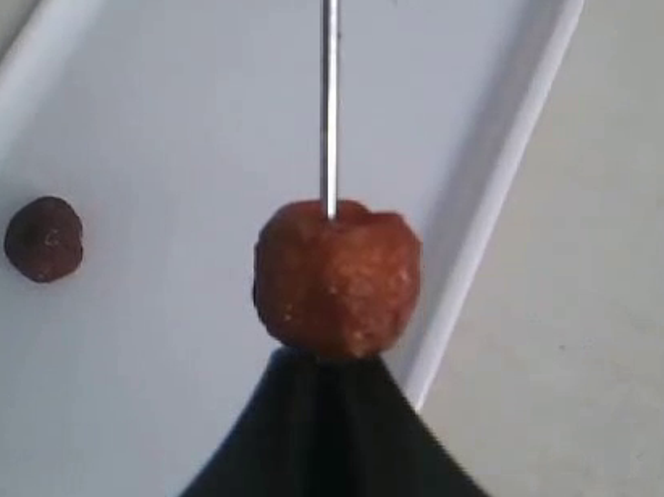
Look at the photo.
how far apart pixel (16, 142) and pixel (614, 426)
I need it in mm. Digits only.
224
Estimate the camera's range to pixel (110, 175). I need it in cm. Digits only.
28.1
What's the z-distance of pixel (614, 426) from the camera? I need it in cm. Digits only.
22.4
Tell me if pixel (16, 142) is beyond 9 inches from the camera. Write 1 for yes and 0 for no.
1
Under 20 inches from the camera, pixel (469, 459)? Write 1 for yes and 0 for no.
1
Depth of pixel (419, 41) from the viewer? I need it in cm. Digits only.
27.3
